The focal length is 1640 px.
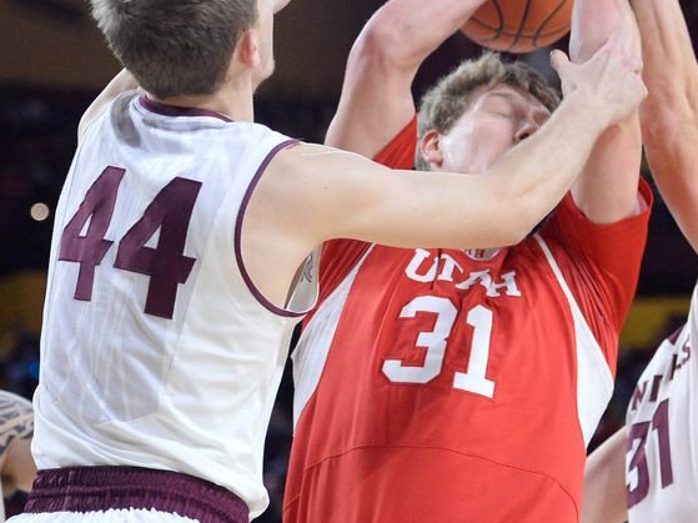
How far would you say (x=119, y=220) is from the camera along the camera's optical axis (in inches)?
118

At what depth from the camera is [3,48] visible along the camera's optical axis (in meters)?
22.4

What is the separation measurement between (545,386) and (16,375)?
534 inches

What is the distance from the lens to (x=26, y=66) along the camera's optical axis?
2241 cm

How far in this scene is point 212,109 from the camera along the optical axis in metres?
3.08

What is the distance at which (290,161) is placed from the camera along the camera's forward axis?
9.59 ft

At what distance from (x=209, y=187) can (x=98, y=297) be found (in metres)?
0.29

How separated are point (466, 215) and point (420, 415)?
2.05 ft

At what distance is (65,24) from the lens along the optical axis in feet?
74.2

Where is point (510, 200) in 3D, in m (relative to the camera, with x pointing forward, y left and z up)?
(3.00, -0.29, 0.11)

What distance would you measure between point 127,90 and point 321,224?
795mm

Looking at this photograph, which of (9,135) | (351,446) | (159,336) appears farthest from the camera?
(9,135)

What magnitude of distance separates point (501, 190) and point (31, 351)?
15230 mm

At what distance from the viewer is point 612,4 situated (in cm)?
374

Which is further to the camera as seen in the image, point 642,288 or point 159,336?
point 642,288

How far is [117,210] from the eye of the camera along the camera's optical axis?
9.86ft

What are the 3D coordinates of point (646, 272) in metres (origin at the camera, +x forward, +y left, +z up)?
(20.62, -3.73, -0.14)

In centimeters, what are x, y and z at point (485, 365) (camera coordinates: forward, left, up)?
(348, -29, -22)

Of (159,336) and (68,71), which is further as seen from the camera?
(68,71)

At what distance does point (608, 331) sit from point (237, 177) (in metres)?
1.17

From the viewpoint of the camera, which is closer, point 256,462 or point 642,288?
point 256,462

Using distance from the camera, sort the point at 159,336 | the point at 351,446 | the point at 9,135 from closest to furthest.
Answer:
the point at 159,336
the point at 351,446
the point at 9,135

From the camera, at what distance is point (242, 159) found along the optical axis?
2.93 m
